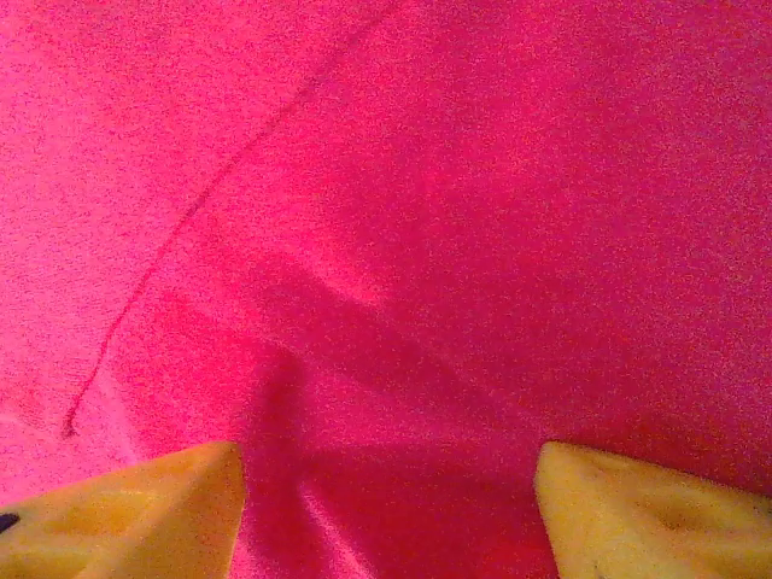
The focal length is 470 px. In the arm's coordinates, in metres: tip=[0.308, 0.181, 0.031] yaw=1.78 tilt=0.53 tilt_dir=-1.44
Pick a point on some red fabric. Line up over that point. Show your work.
Red fabric: pixel (399, 217)
Where the gripper would land: (410, 440)
Gap right in the image ≈ -0.006 m
Gap up in the image ≈ 0.046 m
Image right, in the arm's axes = (cos(yaw), sin(yaw)) = (cos(1.78), sin(1.78)) = (-0.208, 0.978)
Image up, in the arm's axes = (-sin(yaw), cos(yaw)) = (-0.978, -0.208)
Move = gap right × image right + gap up × image up = -0.006 × (-0.208, 0.978) + 0.046 × (-0.978, -0.208) = (-0.044, -0.015) m
New position = tip + move = (0.308, 0.181) + (-0.044, -0.015) = (0.264, 0.166) m
Length of the move = √((-0.044)² + (-0.015)²) = 0.046 m
Lined up already (within 0.02 m)? 0.046 ≥ 0.02, so no
